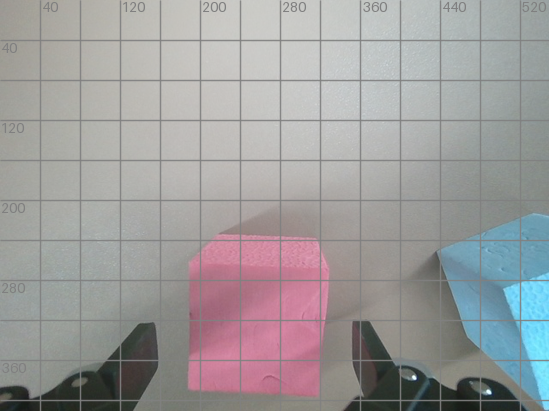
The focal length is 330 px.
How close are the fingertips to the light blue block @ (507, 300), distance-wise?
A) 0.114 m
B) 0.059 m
A) 0.114 m
